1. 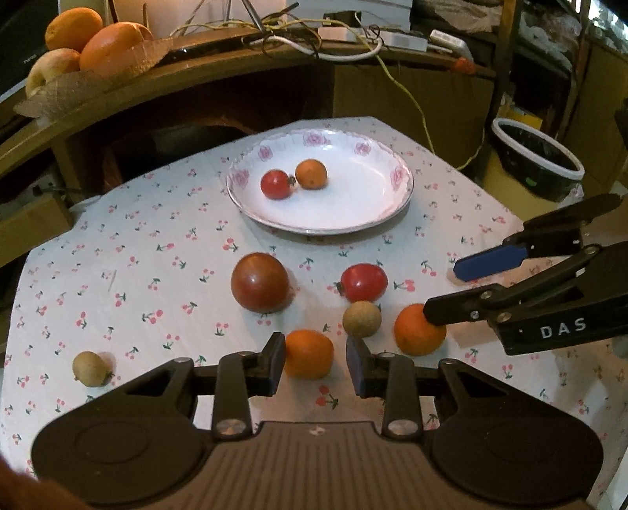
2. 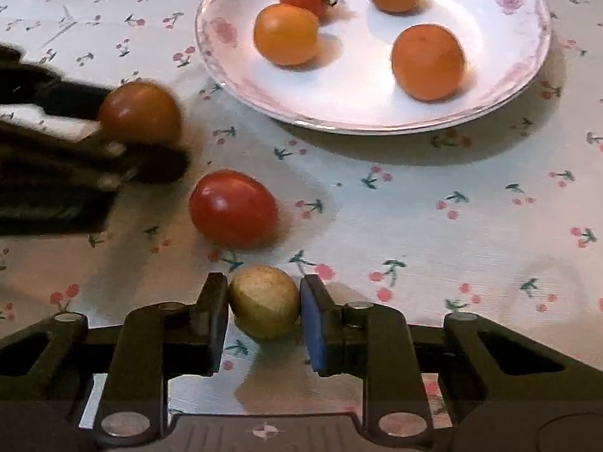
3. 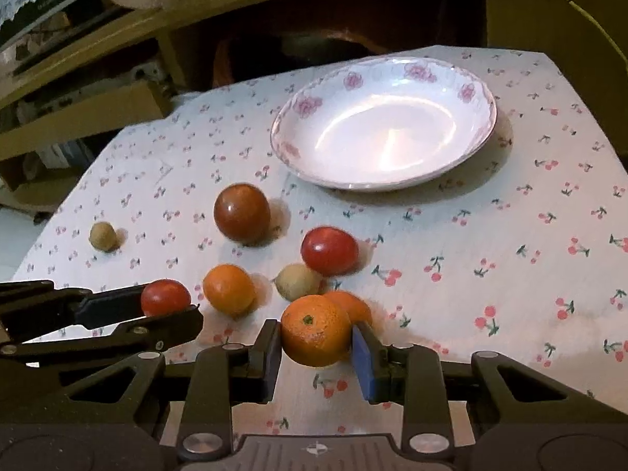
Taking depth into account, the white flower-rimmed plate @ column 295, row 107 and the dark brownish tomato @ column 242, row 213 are 13.1 centimeters apart.
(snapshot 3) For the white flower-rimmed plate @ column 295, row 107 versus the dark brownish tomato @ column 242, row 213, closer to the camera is the dark brownish tomato.
